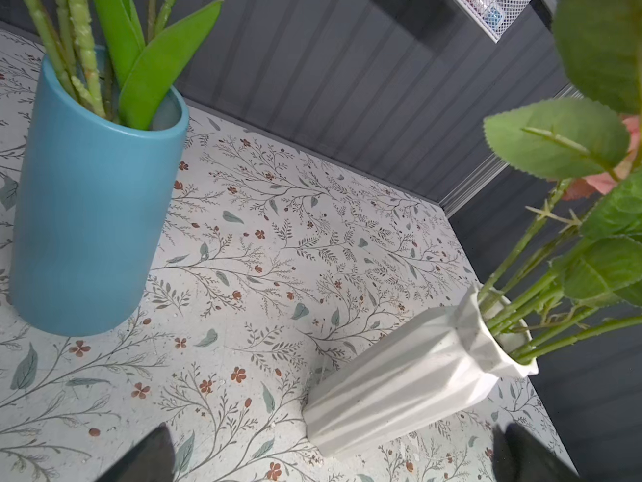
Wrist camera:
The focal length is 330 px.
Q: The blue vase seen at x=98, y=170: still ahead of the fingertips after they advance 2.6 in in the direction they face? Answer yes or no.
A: Yes
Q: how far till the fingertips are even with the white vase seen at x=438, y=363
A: Roughly 12.8 cm
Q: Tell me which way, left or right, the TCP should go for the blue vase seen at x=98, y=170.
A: Left
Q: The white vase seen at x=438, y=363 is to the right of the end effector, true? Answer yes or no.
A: Yes
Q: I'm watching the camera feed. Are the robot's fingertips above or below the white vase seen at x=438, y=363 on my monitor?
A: Below
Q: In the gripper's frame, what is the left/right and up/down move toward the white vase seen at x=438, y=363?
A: 8.1 cm right and 9.4 cm down
